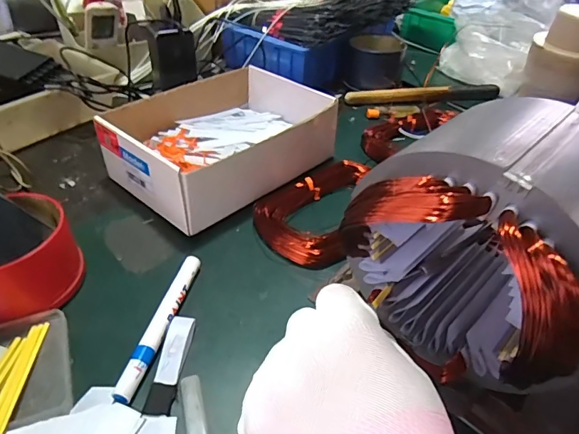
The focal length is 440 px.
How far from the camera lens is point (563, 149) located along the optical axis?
0.271 metres

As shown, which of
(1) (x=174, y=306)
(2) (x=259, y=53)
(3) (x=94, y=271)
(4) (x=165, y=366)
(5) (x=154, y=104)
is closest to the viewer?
(4) (x=165, y=366)

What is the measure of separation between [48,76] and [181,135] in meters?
0.218

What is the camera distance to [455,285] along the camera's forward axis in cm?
28.5

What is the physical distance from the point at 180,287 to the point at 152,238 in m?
0.090

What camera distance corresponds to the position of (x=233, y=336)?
36.6cm

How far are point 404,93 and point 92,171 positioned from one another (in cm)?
50.2

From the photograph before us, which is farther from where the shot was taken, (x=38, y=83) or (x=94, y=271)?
(x=38, y=83)

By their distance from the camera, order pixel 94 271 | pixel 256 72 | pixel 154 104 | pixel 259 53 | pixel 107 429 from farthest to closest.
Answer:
pixel 259 53, pixel 256 72, pixel 154 104, pixel 94 271, pixel 107 429

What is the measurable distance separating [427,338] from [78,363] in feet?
0.883

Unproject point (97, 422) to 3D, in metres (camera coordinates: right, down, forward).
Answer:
(-0.135, 0.144, 0.307)

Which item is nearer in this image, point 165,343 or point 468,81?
point 165,343

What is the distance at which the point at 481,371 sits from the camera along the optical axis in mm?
268

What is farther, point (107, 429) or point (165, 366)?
point (165, 366)

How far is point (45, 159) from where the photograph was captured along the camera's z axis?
0.578 m

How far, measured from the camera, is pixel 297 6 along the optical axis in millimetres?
771

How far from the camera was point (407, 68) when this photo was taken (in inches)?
34.68

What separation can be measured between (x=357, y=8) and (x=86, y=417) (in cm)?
68.2

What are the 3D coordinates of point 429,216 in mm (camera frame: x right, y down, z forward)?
(68, 0, 213)

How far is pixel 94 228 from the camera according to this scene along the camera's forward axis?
0.461m

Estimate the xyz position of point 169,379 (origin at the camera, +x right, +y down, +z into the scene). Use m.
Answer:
(-0.091, 0.124, 0.332)

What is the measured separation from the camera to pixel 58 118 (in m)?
0.617

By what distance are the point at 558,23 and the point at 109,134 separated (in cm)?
65.5
